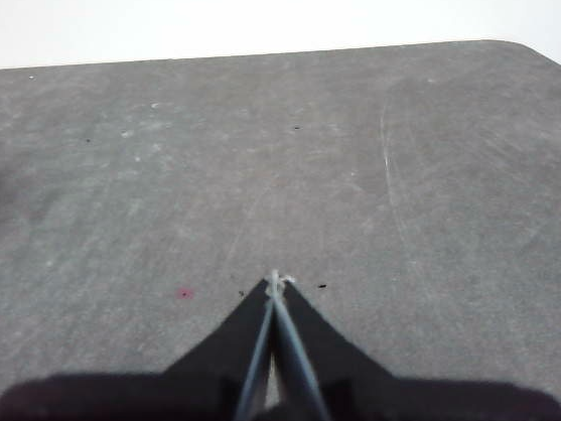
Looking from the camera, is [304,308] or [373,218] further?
[373,218]

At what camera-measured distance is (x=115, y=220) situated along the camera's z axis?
1.185 ft

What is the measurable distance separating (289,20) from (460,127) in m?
0.342

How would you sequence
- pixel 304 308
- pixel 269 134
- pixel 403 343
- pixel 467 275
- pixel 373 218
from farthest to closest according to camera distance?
pixel 269 134 → pixel 373 218 → pixel 467 275 → pixel 403 343 → pixel 304 308

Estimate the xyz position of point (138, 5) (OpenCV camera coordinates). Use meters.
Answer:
(-0.208, -0.301, 0.663)

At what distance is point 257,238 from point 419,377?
0.487ft

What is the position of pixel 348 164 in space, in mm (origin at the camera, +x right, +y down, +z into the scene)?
(64, -43, 423)

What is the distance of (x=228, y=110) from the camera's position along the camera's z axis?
0.539 meters

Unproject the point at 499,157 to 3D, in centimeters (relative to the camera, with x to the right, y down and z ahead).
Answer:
(20.2, -4.9, 42.1)

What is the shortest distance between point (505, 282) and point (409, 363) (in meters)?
0.094

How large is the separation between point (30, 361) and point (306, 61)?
557mm

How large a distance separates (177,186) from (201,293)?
138 mm

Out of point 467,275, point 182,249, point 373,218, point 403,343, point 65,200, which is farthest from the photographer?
point 65,200

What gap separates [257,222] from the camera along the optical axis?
35.3cm

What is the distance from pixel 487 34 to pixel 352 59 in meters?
0.231

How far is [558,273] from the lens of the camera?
0.297 metres

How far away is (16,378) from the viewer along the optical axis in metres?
0.245

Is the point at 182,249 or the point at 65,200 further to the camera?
the point at 65,200

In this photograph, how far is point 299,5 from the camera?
677mm

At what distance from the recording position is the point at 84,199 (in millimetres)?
387

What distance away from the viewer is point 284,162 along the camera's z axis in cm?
43.0

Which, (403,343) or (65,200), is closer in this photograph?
(403,343)

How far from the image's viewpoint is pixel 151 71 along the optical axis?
26.43 inches
